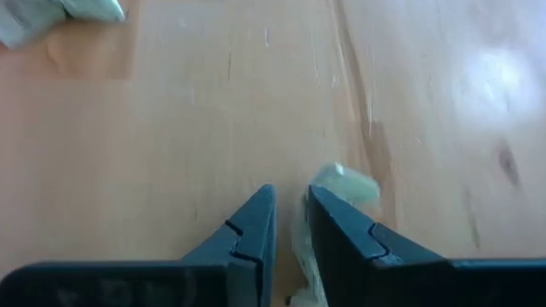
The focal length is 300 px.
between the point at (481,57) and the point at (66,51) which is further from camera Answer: Farther: the point at (481,57)
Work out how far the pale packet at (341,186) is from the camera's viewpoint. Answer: Somewhere near 11.9 centimetres.
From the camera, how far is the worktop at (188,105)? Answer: Roughly 12.4 centimetres from the viewpoint.
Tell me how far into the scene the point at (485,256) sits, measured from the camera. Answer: The depth is 12.4 centimetres.
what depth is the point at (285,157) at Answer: Roughly 12.4 centimetres.
